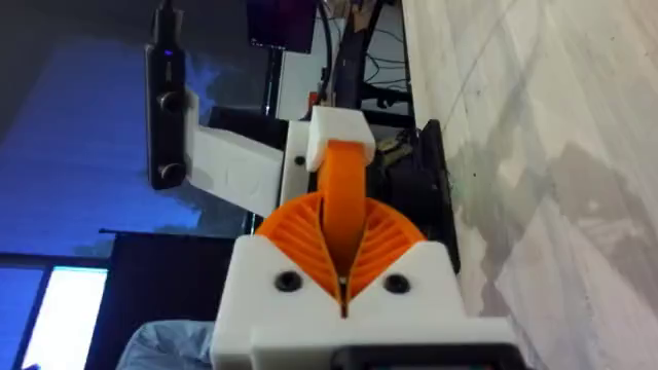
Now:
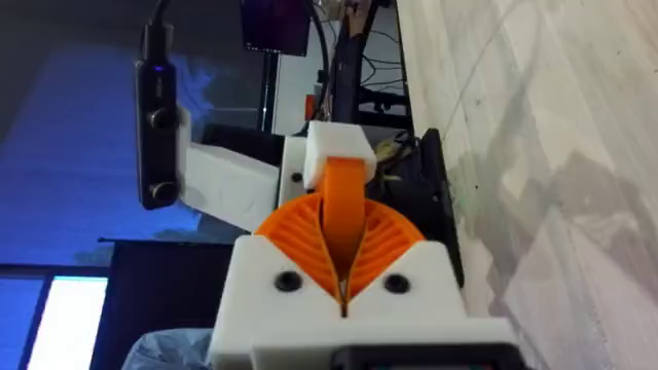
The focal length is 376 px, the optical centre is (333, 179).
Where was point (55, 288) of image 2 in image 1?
[54, 278]
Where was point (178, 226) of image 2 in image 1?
[178, 221]
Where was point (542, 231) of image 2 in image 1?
[536, 216]
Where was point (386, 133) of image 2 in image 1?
[388, 131]
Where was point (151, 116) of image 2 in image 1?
[161, 99]
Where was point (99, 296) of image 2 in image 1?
[98, 288]
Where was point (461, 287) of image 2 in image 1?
[457, 274]
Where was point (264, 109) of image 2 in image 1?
[267, 105]
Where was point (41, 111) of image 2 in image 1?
[46, 102]
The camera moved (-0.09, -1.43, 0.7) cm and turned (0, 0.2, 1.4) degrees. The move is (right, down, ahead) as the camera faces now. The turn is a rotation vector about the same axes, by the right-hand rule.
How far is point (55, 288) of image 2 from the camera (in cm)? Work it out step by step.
In image 1: (54, 278)
Lens distortion: small
Corrected for the turn = (54, 278) rotated by (0, -0.2, -1.4) degrees = (54, 285)
Parallax in y = 285 - 288 = -3 px, too small to triangulate
Estimated depth ~ 191.2 cm
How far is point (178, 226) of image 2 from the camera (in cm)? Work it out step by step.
In image 1: (178, 221)
Lens distortion: small
Corrected for the turn = (178, 221) rotated by (0, -0.2, -1.4) degrees = (178, 225)
Parallax in y = 225 - 226 = -1 px, too small to triangulate
Estimated depth ~ 210.7 cm
